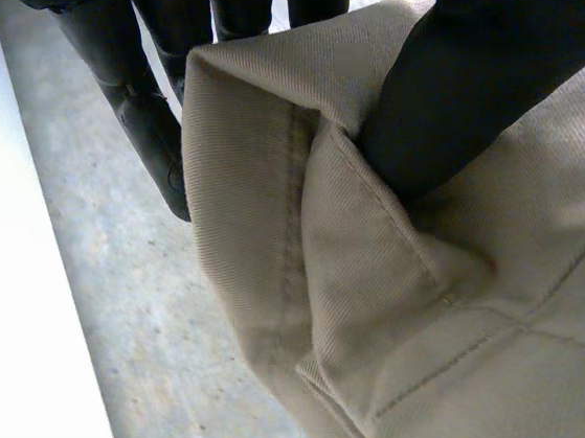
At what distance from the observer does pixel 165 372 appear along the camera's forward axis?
1.924 feet

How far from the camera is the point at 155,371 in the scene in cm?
59.0

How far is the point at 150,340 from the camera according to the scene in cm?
61.1

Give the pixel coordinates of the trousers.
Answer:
(312,273)

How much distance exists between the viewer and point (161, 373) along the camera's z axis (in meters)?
0.587

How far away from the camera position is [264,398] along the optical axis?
0.545 metres

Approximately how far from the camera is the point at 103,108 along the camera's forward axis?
833 mm

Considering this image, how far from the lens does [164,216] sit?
2.293 feet
